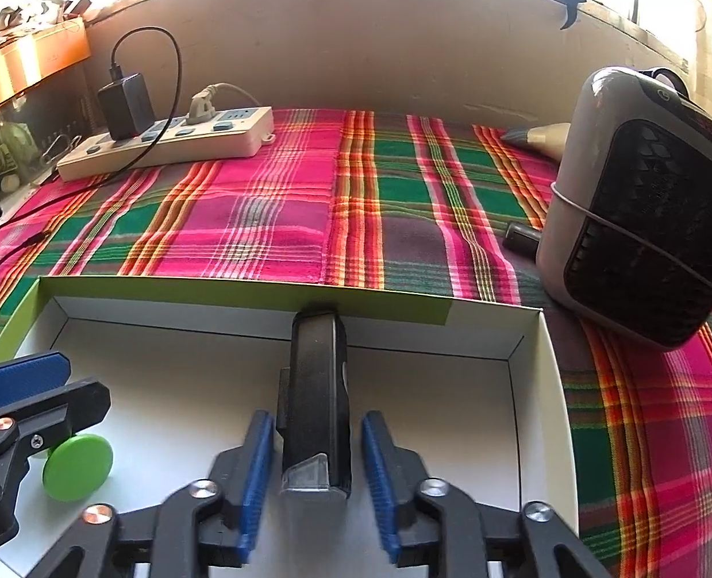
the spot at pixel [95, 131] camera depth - 17in
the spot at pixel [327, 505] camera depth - 4in
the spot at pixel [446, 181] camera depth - 10in
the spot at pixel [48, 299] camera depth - 5in
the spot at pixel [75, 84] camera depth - 14in
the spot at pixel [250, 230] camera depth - 8in
